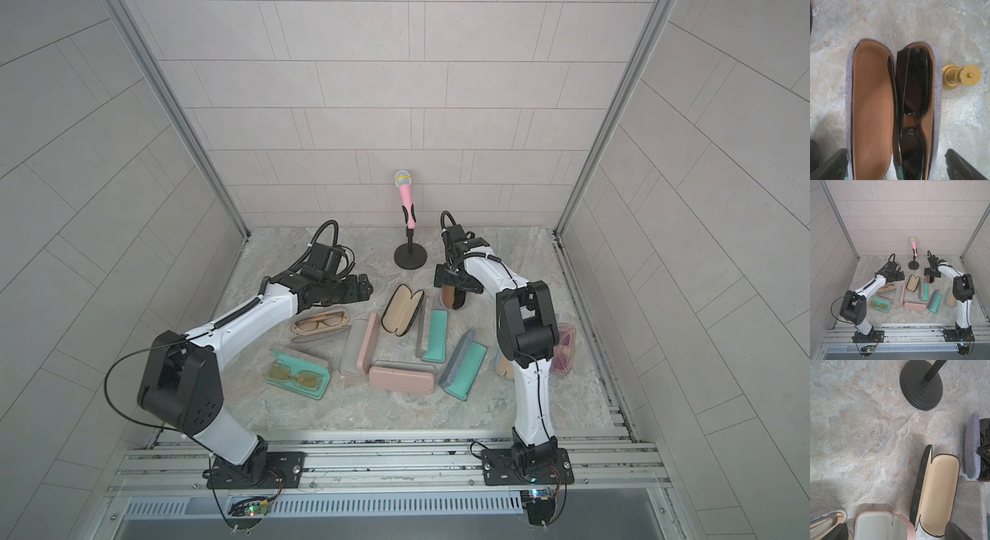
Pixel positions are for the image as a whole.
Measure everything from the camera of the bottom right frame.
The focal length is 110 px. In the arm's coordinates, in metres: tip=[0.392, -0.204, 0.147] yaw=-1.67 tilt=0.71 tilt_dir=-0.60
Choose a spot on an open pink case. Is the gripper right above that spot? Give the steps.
Open pink case: pixel (879, 532)
Where the gripper would land: (870, 500)
Error right in the image ≈ 0.018 m
Error up in the image ≈ -0.053 m
Image right, in the arm's axes = (cos(yaw), sin(yaw)) = (cos(-1.67), sin(-1.67)) = (-0.099, -0.995)
Image up, in the arm's axes = (-sin(yaw), cos(yaw)) = (0.995, -0.099)
Move = error right × image right + error up × image up = 0.018 × (-0.099, -0.995) + (-0.053) × (0.995, -0.099) = (-0.055, -0.013) m
New position = tip + move = (0.392, -0.204) + (-0.055, -0.013) = (0.337, -0.217) m
Length of the move = √((-0.055)² + (-0.013)²) = 0.057 m
Lined up (within 0.02 m)? 0.057 ≥ 0.02, so no
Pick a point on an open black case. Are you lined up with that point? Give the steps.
Open black case: pixel (936, 493)
Where the gripper would land: (870, 500)
Error right in the image ≈ 0.145 m
Error up in the image ≈ 0.008 m
Image right, in the arm's axes = (cos(yaw), sin(yaw)) = (cos(-1.67), sin(-1.67)) = (-0.099, -0.995)
Image up, in the arm's axes = (-sin(yaw), cos(yaw)) = (0.995, -0.099)
Move = error right × image right + error up × image up = 0.145 × (-0.099, -0.995) + 0.008 × (0.995, -0.099) = (-0.006, -0.145) m
New position = tip + move = (0.392, -0.204) + (-0.006, -0.145) = (0.386, -0.349) m
Length of the move = √((-0.006)² + (-0.145)²) = 0.145 m
Lined up (within 0.02 m)? 0.145 ≥ 0.02, so no
